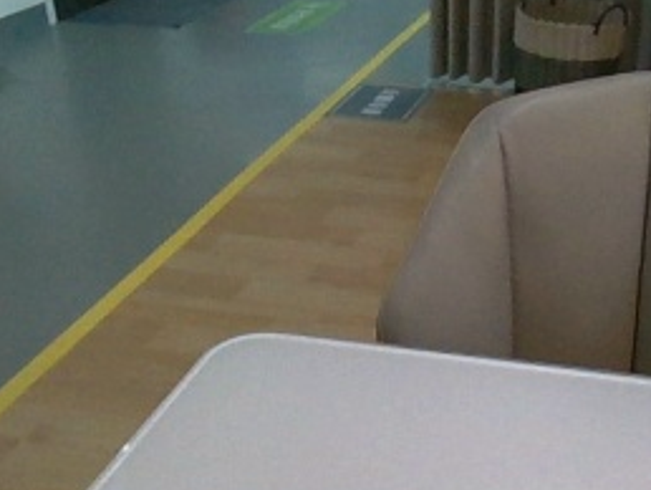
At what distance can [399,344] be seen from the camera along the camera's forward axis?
88.6 centimetres

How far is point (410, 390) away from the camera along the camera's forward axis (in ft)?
2.672

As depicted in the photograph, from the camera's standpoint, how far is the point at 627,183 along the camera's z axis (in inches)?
32.55

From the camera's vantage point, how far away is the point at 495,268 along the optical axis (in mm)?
859

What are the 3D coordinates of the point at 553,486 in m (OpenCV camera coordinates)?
(0.158, 0.168, 0.677)

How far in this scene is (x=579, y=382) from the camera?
81.1 centimetres

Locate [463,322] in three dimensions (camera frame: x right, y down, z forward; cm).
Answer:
(11.9, 6.6, 86.3)

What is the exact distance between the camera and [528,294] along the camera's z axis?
2.828 feet

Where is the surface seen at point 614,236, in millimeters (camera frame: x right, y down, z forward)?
(243, -9, 833)

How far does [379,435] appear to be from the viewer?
0.751 m

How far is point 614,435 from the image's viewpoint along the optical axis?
0.737 m

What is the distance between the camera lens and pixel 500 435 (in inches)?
29.30
